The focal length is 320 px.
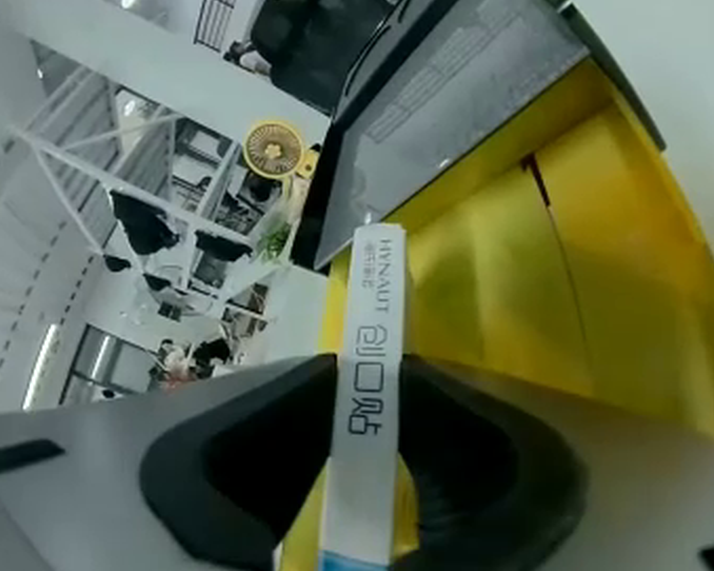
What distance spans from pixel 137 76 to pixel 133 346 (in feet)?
18.92

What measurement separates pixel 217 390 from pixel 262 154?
0.35 meters

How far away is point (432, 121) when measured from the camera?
0.474 feet

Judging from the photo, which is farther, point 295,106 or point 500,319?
point 295,106

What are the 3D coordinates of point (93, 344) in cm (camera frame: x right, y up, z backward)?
(-485.2, -133.0, -517.9)

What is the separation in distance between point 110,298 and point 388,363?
22.420ft

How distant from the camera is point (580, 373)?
0.10 m

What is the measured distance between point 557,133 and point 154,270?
332.5 centimetres

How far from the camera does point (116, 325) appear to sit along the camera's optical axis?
528.7cm

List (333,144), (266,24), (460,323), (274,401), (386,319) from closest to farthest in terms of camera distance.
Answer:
(274,401) < (386,319) < (460,323) < (333,144) < (266,24)

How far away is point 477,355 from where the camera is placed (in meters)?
0.15

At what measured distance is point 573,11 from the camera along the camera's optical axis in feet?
0.17

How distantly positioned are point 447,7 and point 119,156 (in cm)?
274.3

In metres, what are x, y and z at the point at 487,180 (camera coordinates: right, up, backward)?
(0.072, 0.056, -0.159)

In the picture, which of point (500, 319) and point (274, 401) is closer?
point (274, 401)

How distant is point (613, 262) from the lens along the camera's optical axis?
0.326 feet

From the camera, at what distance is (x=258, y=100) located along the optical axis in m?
1.29

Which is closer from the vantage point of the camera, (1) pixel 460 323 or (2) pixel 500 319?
(2) pixel 500 319

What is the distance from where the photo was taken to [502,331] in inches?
5.51

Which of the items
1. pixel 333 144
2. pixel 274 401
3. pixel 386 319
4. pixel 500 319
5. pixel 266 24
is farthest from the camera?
pixel 266 24

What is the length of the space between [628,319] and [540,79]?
8.9cm

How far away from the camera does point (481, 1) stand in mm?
126

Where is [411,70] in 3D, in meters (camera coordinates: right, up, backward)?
(0.038, 0.146, -0.185)
